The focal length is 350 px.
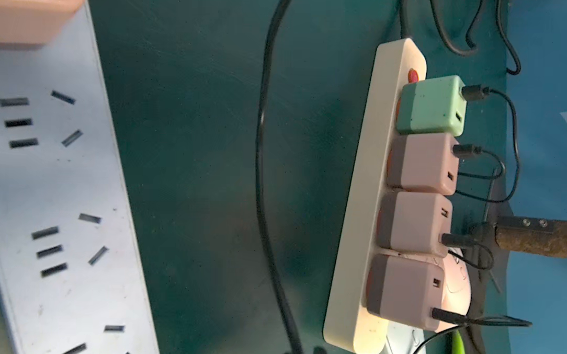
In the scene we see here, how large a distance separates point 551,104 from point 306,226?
57.7 centimetres

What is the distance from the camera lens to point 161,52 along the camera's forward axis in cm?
17.6

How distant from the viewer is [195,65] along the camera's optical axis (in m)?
0.19

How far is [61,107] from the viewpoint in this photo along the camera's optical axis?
12.5cm

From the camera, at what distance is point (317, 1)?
0.828ft

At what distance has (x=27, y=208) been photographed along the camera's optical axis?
4.75 inches

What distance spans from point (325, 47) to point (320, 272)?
0.516 feet

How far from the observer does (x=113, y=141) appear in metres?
0.14

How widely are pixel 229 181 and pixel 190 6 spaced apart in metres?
0.09

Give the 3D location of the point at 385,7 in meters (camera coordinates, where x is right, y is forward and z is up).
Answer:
(0.095, 0.315, 0.147)

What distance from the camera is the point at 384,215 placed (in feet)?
0.85

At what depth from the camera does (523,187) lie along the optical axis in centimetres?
61.5

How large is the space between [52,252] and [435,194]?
0.700 feet

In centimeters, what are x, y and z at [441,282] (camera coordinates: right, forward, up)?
(10.7, 23.4, -6.6)

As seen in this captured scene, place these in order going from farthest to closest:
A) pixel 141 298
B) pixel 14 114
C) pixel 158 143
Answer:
pixel 158 143
pixel 141 298
pixel 14 114

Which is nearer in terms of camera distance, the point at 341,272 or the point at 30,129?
the point at 30,129

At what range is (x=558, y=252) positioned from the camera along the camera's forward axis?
1.576 ft

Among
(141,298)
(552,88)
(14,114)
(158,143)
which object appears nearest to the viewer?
(14,114)

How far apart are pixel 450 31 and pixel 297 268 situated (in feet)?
1.14

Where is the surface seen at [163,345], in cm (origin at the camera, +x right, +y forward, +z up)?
(-5.9, 18.4, -7.8)

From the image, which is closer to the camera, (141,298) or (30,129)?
(30,129)

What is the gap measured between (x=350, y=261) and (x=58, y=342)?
188 mm

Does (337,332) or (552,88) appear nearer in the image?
(337,332)
